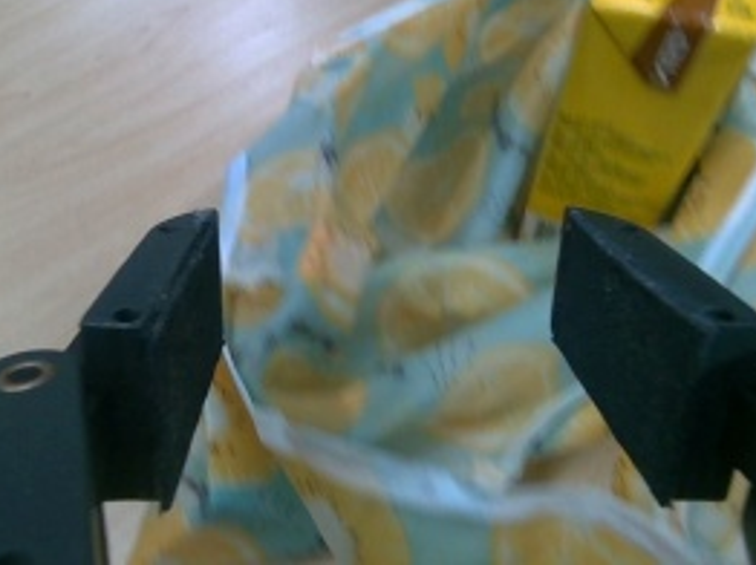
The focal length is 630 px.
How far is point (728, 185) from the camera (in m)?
0.177
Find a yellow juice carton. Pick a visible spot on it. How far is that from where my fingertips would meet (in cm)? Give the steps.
Where the fingertips would meet: pixel (380, 255), depth: about 11.2 cm
Yellow juice carton: pixel (676, 10), depth: about 14.9 cm
Forward = object depth - fingertip depth = 14.9 - 11.2 = 3.7 cm
Right of the fingertips: about 7.5 cm
Down from the fingertips: about -5.7 cm
Straight-line distance = sqrt(forward^2 + right^2 + down^2) = sqrt(3.7^2 + 7.5^2 + (-5.7)^2) = 10.1 cm
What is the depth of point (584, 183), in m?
0.197
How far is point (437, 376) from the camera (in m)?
0.164
